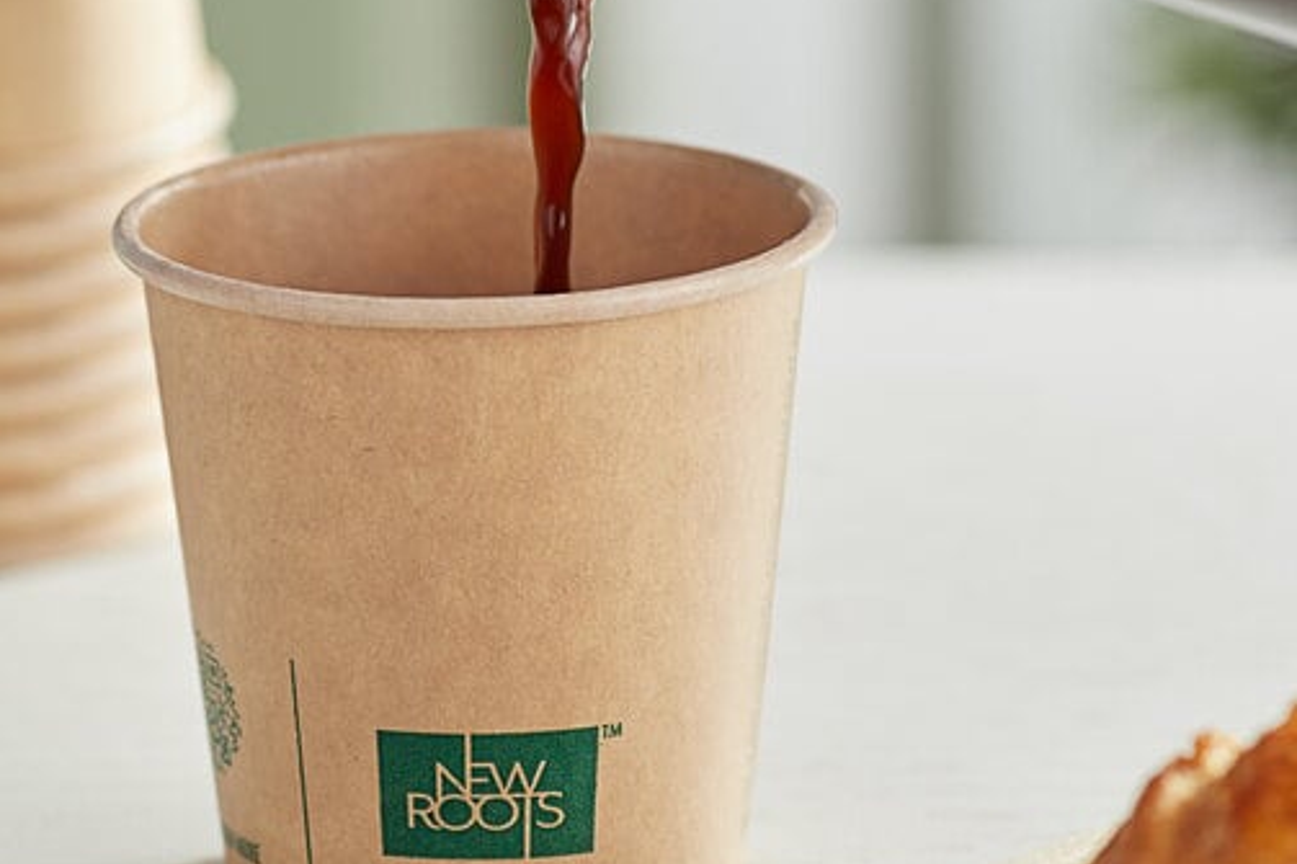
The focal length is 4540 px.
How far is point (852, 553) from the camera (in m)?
0.509
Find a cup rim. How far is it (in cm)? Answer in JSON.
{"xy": [455, 308], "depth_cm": 38.1}
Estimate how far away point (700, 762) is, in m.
0.405
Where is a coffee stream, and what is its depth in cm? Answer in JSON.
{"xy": [563, 29], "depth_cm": 40.9}
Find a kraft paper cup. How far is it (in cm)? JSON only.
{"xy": [480, 527], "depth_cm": 39.0}
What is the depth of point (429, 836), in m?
0.398
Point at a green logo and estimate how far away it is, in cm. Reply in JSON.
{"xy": [488, 795], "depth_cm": 39.6}
